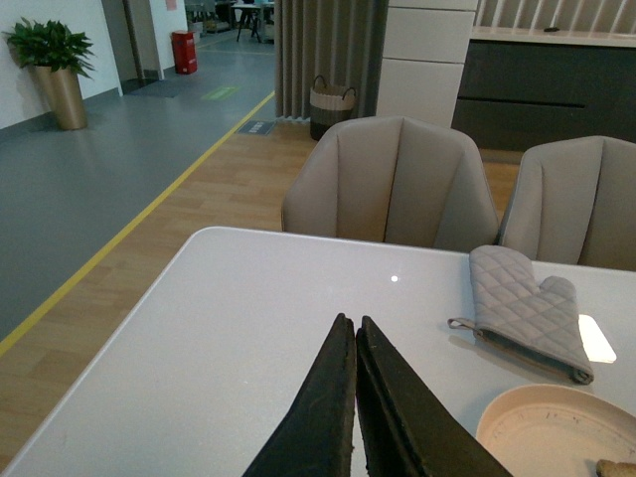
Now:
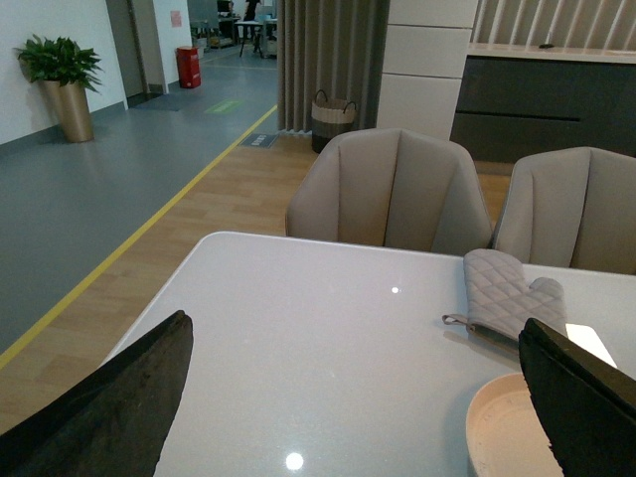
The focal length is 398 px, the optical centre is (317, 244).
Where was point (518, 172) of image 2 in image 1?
[526, 163]
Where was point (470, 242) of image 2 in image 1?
[475, 237]
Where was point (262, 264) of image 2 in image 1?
[256, 262]
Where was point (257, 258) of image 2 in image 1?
[251, 255]
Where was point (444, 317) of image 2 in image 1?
[450, 321]
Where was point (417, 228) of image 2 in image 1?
[420, 221]
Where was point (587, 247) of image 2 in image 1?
[598, 242]
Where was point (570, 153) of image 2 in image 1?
[582, 143]
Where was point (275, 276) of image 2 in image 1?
[270, 275]
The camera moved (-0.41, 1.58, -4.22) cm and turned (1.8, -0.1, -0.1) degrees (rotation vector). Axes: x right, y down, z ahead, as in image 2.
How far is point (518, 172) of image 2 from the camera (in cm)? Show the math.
Match in image 1: (526, 163)
Lens distortion: small
Corrected for the turn = (526, 163) rotated by (-1.8, 0.1, 0.1) degrees = (526, 176)
Disparity in x = 526 − 518 = 8 px, too small to triangulate
Estimated depth ≈ 86.2 cm
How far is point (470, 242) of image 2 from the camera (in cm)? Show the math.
Match in image 1: (475, 237)
Lens distortion: small
Corrected for the turn = (475, 237) rotated by (-1.8, 0.1, 0.1) degrees = (476, 250)
Disparity in y = 250 − 242 = 8 px, too small to triangulate
Estimated depth ≈ 84.8 cm
